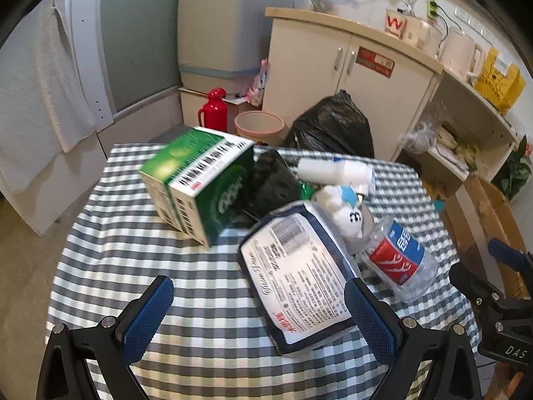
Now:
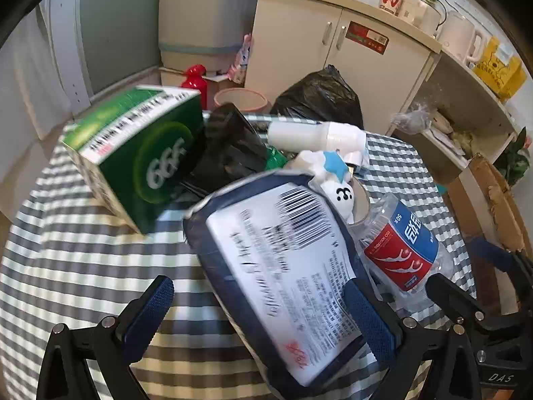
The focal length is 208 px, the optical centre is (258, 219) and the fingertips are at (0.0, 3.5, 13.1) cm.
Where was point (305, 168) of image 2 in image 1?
[327, 199]
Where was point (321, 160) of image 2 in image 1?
[339, 192]
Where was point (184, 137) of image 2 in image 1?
[242, 176]
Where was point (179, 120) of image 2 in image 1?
[241, 163]
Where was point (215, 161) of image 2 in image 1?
[262, 193]
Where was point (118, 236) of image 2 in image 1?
[184, 247]
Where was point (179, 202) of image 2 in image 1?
[234, 222]
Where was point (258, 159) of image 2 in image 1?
[291, 191]
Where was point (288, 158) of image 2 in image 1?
[313, 189]
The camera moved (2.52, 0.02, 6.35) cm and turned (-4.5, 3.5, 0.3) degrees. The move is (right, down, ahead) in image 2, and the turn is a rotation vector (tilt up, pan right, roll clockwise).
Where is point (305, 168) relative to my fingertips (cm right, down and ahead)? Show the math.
In image 1: (327, 199)
Lens distortion: small
Corrected for the turn = (327, 199) rotated by (4.5, -3.5, -0.3) degrees = (314, 183)
Disparity in y = 183 − 168 = 15 px
Pixels from centre = 183 − 219 = -36 px
Depth = (focal length × move down − pixels from centre × move ahead) / disparity = (208 × 0.02 − (-36) × 6.35) / 15 = (4.16 − (-228.6)) / 15 = 232.76 / 15 = 15.5 cm
Right of the camera = (x − centre x) × depth / focal length = (305 − 258) × 15.5 / 208 = 3.5 cm
Down from the camera = (y − centre y) × depth / focal length = (168 − 219) × 15.5 / 208 = -3.8 cm
Offset = (right, down, depth) − fingertips = (3.5, -3.8, 15.5) − (0.0, 3.5, 13.1) = (3.5, -7.3, 2.4) cm
Between the fingers? no
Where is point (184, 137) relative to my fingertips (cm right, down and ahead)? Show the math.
In image 1: (242, 176)
Lens distortion: too large to triangulate
Depth by eye ≈ 13.6 cm
Right of the camera ≈ -5.4 cm
Down from the camera ≈ -5.9 cm
Offset = (right, down, depth) − fingertips = (-5.4, -5.9, 13.6) − (0.0, 3.5, 13.1) = (-5.4, -9.4, 0.5) cm
Between the fingers? no
